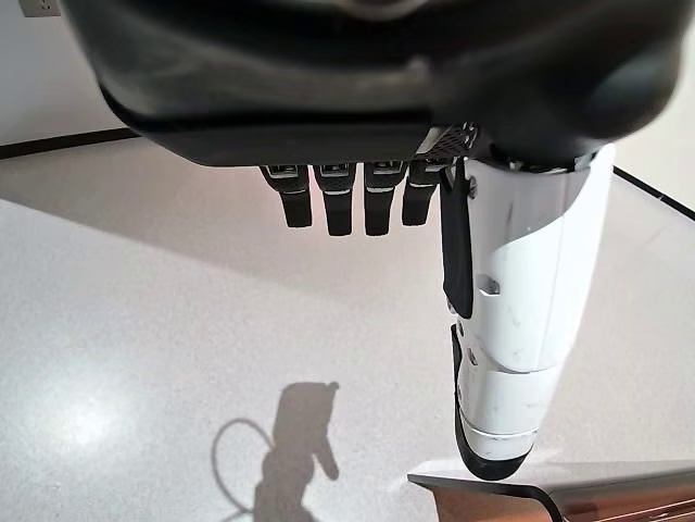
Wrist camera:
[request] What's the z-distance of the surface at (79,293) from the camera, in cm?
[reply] ~71.1 cm
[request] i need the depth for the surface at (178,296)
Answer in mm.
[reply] ~748 mm
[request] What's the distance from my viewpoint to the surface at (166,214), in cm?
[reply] ~87.9 cm
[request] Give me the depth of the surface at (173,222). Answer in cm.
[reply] ~86.8 cm
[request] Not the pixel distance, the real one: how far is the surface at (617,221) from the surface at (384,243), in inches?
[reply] ~34.1 in
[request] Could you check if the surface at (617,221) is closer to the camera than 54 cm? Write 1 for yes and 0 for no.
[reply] 0
